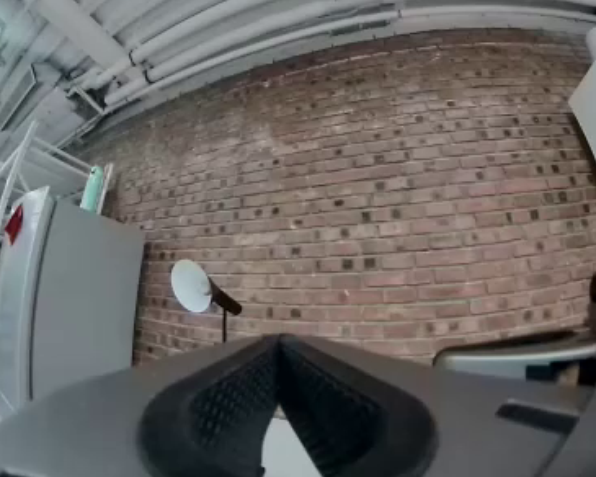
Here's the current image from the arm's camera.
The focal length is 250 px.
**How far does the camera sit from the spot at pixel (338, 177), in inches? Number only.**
38.7

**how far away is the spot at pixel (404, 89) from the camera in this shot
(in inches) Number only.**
39.1

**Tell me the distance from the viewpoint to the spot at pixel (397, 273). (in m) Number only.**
0.841

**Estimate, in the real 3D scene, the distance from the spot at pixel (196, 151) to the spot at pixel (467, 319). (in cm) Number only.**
145.3

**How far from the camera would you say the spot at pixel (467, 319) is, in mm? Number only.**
742

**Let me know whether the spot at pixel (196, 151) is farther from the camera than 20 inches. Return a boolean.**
true

